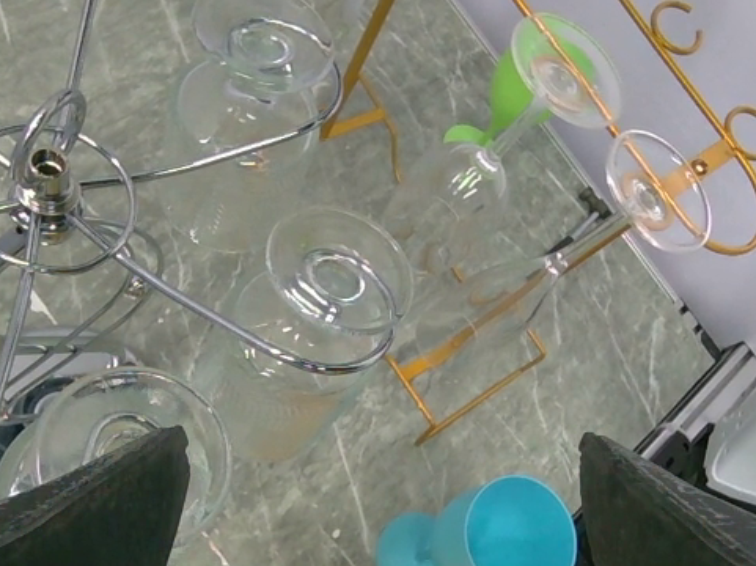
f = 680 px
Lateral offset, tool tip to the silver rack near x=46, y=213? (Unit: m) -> 0.116 m left
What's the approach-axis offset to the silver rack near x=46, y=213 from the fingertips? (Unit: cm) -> 9.9 cm
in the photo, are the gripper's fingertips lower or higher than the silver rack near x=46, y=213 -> lower
